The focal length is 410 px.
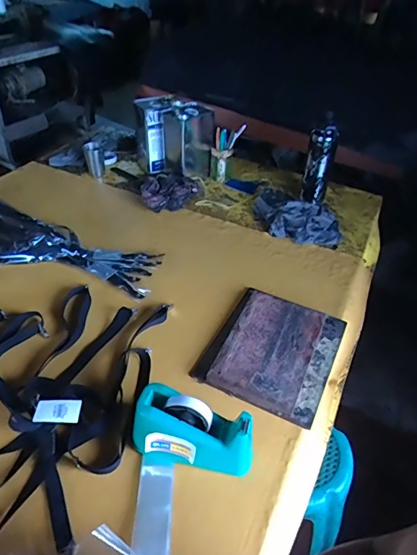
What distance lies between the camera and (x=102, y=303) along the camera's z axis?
955mm

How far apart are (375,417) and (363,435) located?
146 mm

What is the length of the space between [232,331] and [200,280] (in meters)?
0.203

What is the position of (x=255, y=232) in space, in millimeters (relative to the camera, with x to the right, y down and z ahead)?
(133, -129, 1169)

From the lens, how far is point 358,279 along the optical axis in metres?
1.059

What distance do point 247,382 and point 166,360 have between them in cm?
17.5

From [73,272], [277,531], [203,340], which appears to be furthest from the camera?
[73,272]

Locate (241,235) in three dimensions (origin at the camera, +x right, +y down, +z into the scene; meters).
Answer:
(0.093, -0.120, 1.164)

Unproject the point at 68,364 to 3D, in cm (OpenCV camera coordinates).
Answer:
(-27.9, 17.3, 81.5)

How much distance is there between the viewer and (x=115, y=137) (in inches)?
63.02

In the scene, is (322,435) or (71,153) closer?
(322,435)

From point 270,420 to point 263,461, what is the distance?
0.074m

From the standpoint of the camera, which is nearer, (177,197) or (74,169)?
(177,197)

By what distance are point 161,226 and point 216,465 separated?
71.6 centimetres

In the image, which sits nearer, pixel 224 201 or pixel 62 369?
pixel 62 369

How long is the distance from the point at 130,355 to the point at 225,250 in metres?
0.423

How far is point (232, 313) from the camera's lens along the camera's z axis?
37.50 inches

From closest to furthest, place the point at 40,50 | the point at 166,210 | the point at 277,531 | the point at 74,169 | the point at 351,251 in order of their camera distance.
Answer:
1. the point at 277,531
2. the point at 351,251
3. the point at 166,210
4. the point at 74,169
5. the point at 40,50

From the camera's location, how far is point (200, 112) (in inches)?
52.09

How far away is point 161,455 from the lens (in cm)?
70.5

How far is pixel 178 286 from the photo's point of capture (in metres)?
1.004

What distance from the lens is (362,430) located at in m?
1.552

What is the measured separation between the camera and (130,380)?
800 mm
